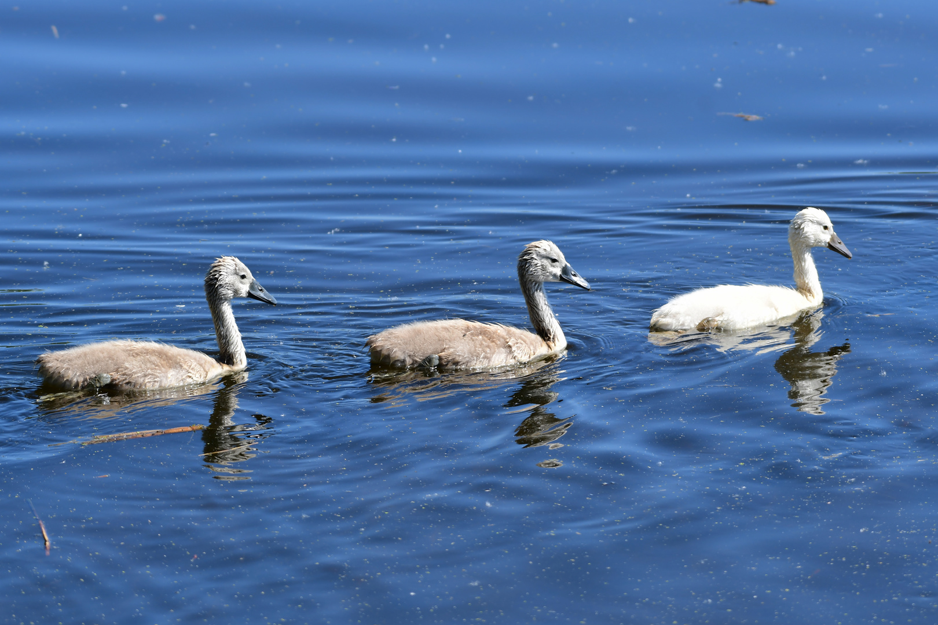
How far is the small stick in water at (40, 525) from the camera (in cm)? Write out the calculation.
Endpoints: (30, 500), (49, 554)
Real size ~ 29.8 cm
Size in pixels = sqrt((49 - 30)**2 + (554 - 500)**2) = 57 px
Focal length ~ 2260 px
Depth = focal length * real size / size in pixels = 2260 * 29.8 / 57 = 1181.5 cm
